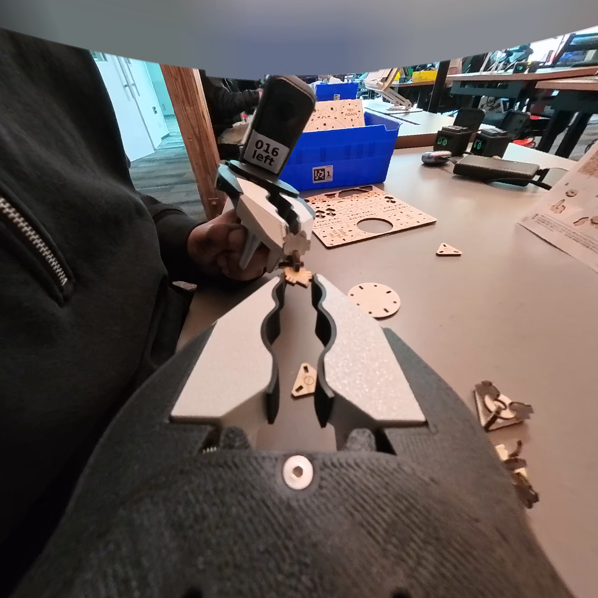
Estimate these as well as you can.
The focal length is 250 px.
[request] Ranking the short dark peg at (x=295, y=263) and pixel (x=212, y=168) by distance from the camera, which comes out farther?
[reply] pixel (x=212, y=168)
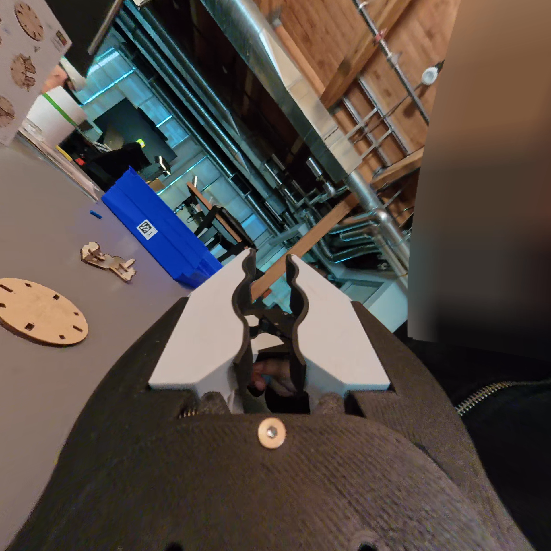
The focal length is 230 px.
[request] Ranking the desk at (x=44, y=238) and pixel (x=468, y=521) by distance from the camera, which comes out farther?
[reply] desk at (x=44, y=238)
